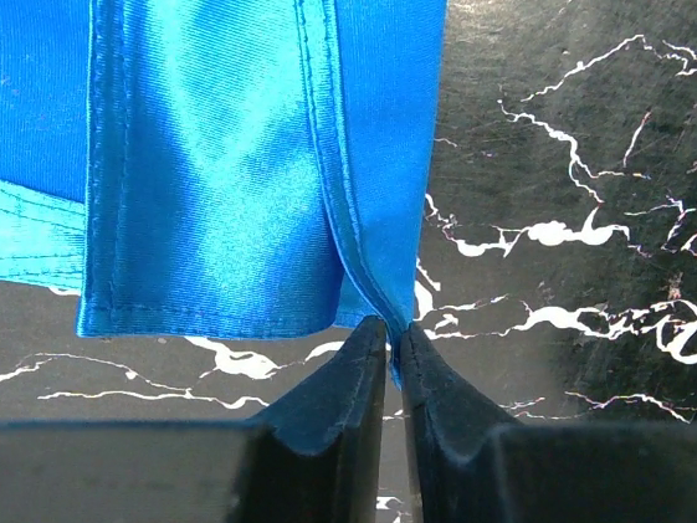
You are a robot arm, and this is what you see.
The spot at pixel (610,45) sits 14 cm from the camera.
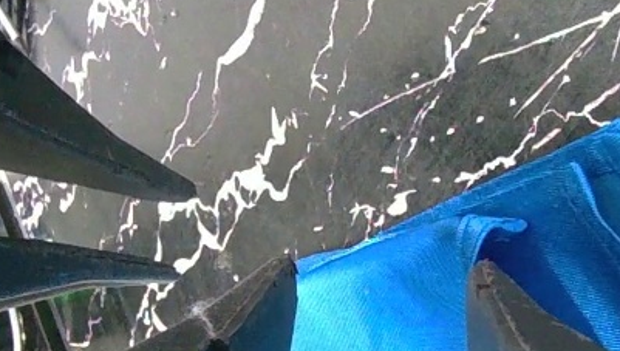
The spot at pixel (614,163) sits 13 cm from the camera.
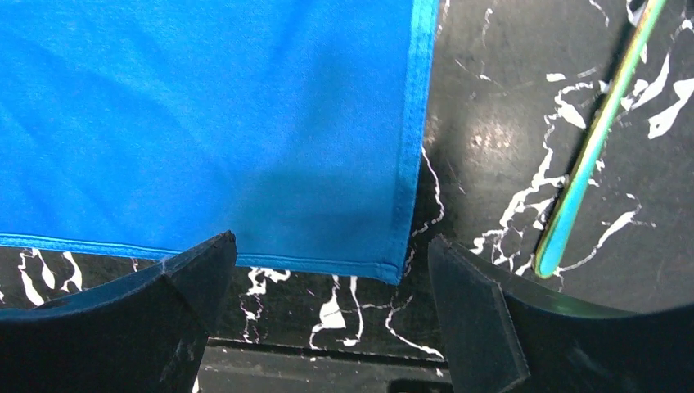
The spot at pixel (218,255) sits 13 cm from the camera.
